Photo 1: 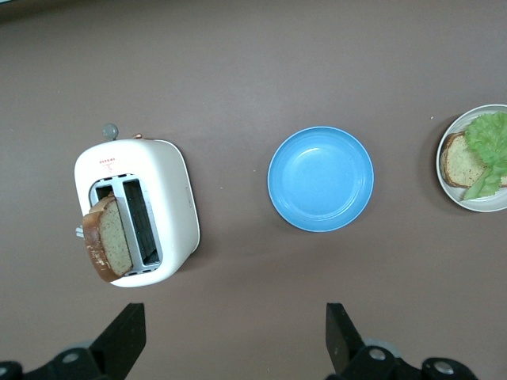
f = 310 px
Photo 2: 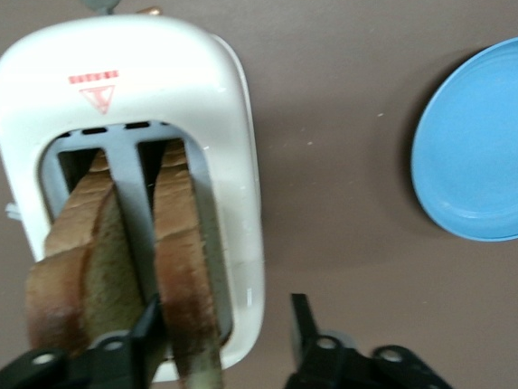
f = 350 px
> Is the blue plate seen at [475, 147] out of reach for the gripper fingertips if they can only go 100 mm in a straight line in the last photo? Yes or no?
Yes.
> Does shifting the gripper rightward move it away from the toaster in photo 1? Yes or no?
Yes.
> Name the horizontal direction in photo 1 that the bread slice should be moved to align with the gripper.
right
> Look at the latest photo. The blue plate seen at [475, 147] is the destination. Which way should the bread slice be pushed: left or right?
right
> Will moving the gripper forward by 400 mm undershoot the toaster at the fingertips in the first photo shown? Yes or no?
No.
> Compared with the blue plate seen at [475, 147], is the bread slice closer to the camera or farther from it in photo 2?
closer
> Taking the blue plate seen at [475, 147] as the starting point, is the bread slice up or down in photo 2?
down
